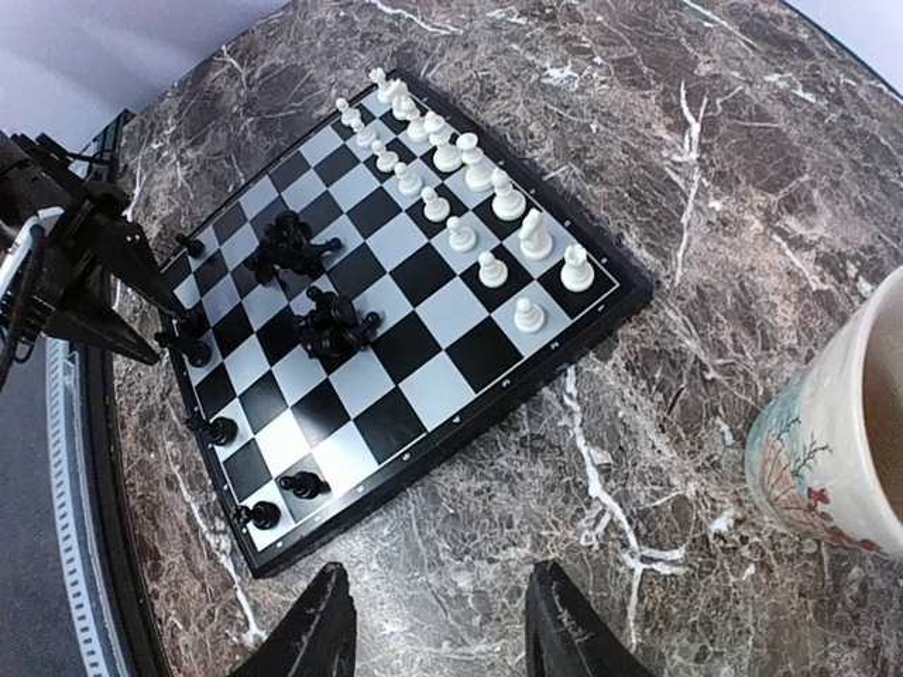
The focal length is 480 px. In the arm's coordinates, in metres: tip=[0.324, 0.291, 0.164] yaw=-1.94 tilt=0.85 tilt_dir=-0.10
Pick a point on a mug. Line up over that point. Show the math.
Mug: at (826, 443)
Going straight down, the gripper lands at: (528, 543)
Gap right in the image ≈ 0.105 m
Gap up in the image ≈ 0.026 m
Image right, in the arm's axes = (cos(yaw), sin(yaw)) = (cos(-1.94), sin(-1.94)) = (-0.361, -0.933)
Image up, in the arm's axes = (-sin(yaw), cos(yaw)) = (0.933, -0.361)
Move = gap right × image right + gap up × image up = 0.105 × (-0.361, -0.933) + 0.026 × (0.933, -0.361) = (-0.014, -0.107) m
Goal = tip + move = (0.324, 0.291) + (-0.014, -0.107) = (0.310, 0.184) m
Distance to move = √((-0.014)² + (-0.107)²) = 0.108 m
Already lined up (within 0.02 m)? 0.108 ≥ 0.02, so no
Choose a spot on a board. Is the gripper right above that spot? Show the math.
Board: at (371, 419)
Going straight down, the gripper lands at: (528, 543)
Gap right in the image ≈ -0.081 m
Gap up in the image ≈ 0.068 m
Image right, in the arm's axes = (cos(yaw), sin(yaw)) = (cos(-1.94), sin(-1.94)) = (-0.361, -0.933)
Image up, in the arm's axes = (-sin(yaw), cos(yaw)) = (0.933, -0.361)
Move = gap right × image right + gap up × image up = -0.081 × (-0.361, -0.933) + 0.068 × (0.933, -0.361) = (0.093, 0.051) m
Goal = tip + move = (0.324, 0.291) + (0.093, 0.051) = (0.417, 0.342) m
Distance to move = √(0.093² + 0.051²) = 0.106 m
Lined up (within 0.02 m)? 0.106 ≥ 0.02, so no
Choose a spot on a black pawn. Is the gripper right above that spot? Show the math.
Black pawn: at (305, 485)
Going straight down, the gripper lands at: (528, 543)
Gap right in the image ≈ -0.119 m
Gap up in the image ≈ 0.031 m
Image right, in the arm's axes = (cos(yaw), sin(yaw)) = (cos(-1.94), sin(-1.94)) = (-0.361, -0.933)
Image up, in the arm's axes = (-sin(yaw), cos(yaw)) = (0.933, -0.361)
Move = gap right × image right + gap up × image up = -0.119 × (-0.361, -0.933) + 0.031 × (0.933, -0.361) = (0.072, 0.100) m
Goal = tip + move = (0.324, 0.291) + (0.072, 0.100) = (0.396, 0.391) m
Distance to move = √(0.072² + 0.100²) = 0.123 m
Lined up (within 0.02 m)? 0.123 ≥ 0.02, so no
